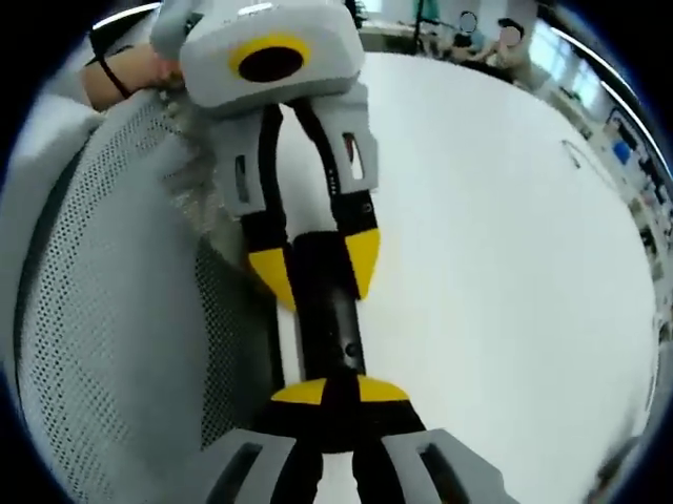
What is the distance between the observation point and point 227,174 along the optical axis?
104mm

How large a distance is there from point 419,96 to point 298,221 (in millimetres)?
322

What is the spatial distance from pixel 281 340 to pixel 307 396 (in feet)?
0.22

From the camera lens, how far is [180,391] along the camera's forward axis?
10.5 cm

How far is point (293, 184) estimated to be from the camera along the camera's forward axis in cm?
19.9

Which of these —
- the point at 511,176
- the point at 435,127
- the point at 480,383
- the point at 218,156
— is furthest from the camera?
the point at 435,127

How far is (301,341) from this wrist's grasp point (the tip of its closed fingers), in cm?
4.0

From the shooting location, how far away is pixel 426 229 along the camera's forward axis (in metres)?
0.18

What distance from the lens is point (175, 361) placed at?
0.376 feet

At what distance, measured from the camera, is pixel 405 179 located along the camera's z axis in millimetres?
197

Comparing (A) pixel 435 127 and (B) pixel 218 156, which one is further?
(A) pixel 435 127

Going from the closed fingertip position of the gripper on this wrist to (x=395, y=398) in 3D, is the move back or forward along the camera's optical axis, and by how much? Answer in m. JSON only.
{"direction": "back", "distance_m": 0.049}

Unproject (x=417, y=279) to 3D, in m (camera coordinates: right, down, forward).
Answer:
(0.061, 0.007, 0.160)

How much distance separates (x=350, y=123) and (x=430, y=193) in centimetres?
12.4

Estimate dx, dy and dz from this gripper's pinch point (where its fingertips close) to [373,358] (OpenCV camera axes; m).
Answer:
(0.013, 0.005, 0.013)

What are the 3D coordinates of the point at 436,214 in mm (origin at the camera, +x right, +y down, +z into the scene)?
(89, -50, 181)

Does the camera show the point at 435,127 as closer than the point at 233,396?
No

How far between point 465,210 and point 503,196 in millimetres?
69

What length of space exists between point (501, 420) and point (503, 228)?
0.586 feet

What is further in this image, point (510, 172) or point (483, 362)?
point (510, 172)

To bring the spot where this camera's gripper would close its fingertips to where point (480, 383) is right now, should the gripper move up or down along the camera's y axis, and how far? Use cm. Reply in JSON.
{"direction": "down", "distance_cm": 3.1}

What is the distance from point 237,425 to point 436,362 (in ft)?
0.51

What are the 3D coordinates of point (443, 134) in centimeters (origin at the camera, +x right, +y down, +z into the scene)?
(13.8, -17.8, 22.8)

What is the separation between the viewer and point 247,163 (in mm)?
103

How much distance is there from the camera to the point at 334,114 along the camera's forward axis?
0.09 meters

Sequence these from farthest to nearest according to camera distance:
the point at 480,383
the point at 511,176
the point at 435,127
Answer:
1. the point at 435,127
2. the point at 511,176
3. the point at 480,383

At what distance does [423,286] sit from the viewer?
0.16 m
